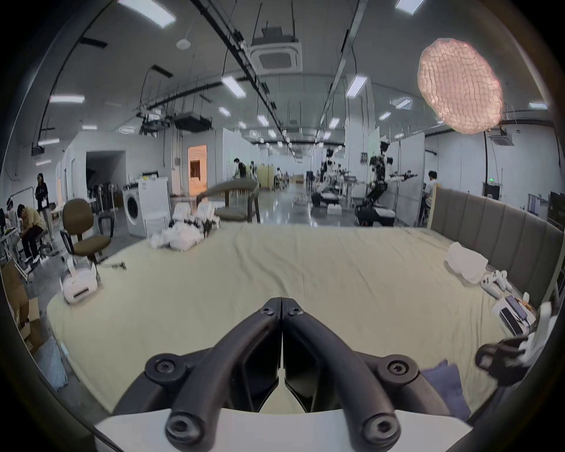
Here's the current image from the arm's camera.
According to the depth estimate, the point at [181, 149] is 20.6 feet from the camera.
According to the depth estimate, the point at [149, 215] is 4.7 feet from the camera.
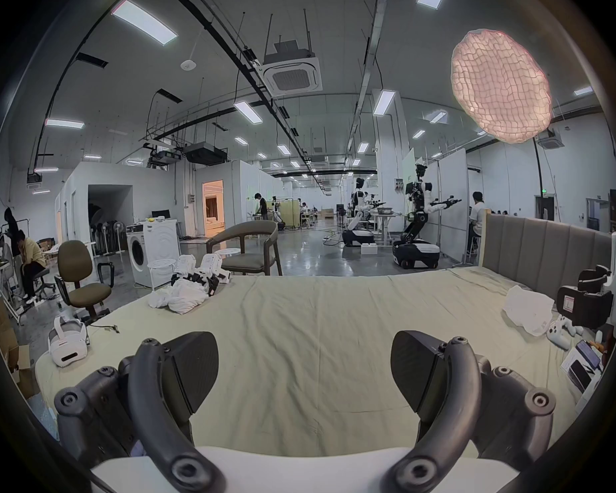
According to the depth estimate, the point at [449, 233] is 8.7 feet from the camera.
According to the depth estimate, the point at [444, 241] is 9.4 feet from the camera.
